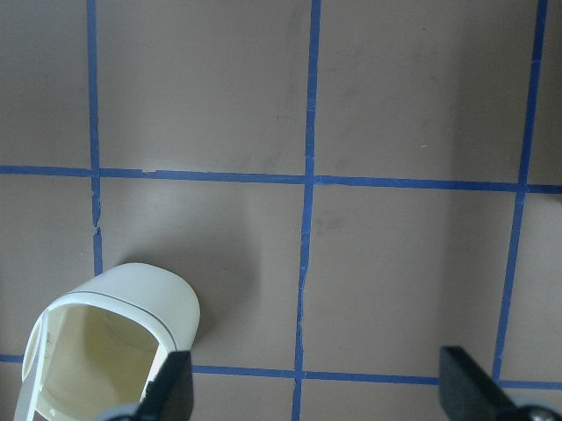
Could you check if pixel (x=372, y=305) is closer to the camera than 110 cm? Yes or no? yes
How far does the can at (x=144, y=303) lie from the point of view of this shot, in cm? 36.9 cm or so.
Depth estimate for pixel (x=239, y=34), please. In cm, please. Looks like 43.0 cm.
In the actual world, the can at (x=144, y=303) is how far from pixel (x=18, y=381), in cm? About 28.4 cm apart.
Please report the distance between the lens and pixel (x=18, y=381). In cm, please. About 50.8 cm from the camera.
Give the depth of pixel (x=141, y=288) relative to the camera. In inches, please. Estimated at 15.5 in.
